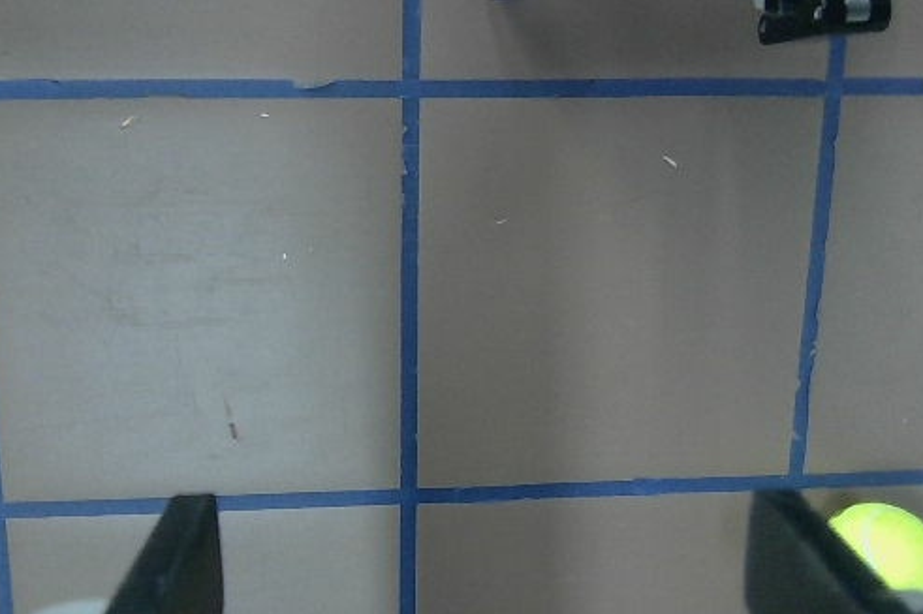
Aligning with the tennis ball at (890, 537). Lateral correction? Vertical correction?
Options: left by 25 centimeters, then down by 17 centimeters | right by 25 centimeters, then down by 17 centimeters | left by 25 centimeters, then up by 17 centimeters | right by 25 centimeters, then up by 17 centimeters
right by 25 centimeters, then down by 17 centimeters
